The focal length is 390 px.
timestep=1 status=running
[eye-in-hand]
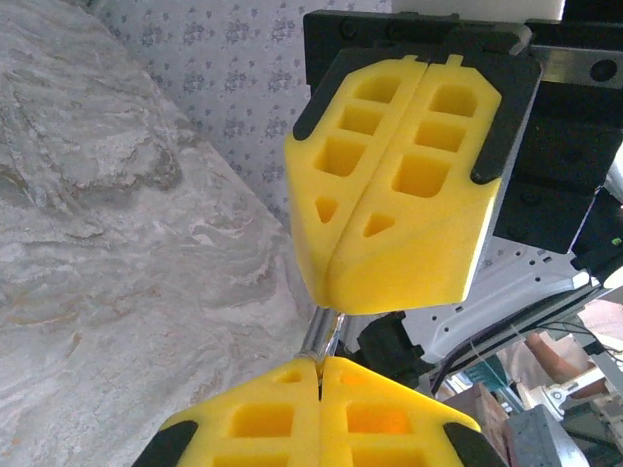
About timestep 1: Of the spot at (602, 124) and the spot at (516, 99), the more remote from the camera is the spot at (602, 124).
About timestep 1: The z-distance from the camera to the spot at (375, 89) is 103 mm.
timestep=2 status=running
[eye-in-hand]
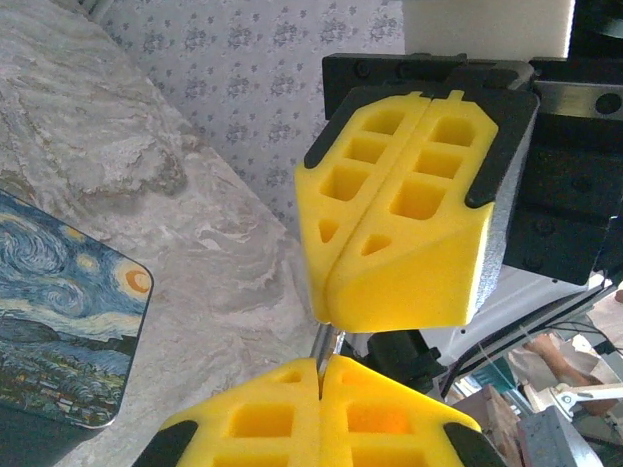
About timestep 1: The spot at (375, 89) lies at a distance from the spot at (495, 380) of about 1105 mm.
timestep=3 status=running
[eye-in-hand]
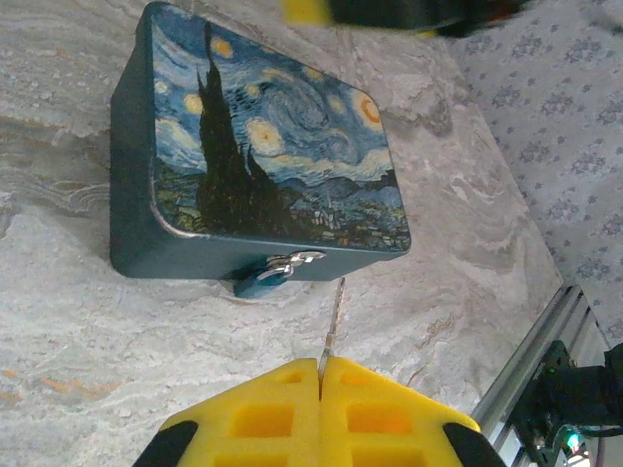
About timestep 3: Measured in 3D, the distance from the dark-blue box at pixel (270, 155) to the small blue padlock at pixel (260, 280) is 74 mm.
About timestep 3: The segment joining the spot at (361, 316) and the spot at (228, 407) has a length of 258 mm.
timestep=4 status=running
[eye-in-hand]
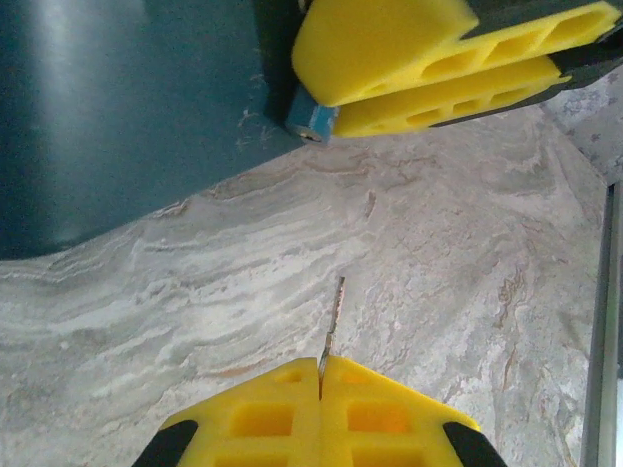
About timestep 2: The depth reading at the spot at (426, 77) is 124 mm.
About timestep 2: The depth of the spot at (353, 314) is 85 mm.
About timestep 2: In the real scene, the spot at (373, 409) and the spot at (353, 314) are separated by 20 mm, point to point.
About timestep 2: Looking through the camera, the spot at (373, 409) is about 71 mm away.
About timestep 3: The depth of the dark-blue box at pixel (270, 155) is 209 mm.
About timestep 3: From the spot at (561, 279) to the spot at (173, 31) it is 698 mm.
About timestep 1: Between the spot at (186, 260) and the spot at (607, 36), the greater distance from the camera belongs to the spot at (186, 260).
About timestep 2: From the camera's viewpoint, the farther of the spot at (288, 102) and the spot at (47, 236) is the spot at (288, 102).
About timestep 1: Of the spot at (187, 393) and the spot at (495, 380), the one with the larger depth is the spot at (495, 380).
